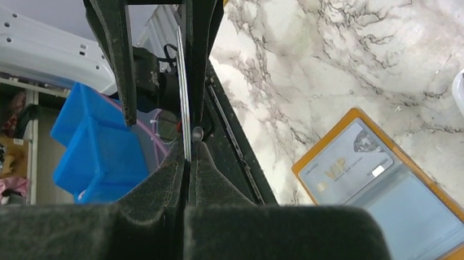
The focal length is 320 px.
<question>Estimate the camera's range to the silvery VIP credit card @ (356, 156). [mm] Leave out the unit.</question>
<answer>320</answer>
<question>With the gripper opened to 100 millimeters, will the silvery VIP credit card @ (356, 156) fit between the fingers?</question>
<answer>yes</answer>
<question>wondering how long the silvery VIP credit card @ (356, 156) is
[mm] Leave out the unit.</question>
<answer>91</answer>
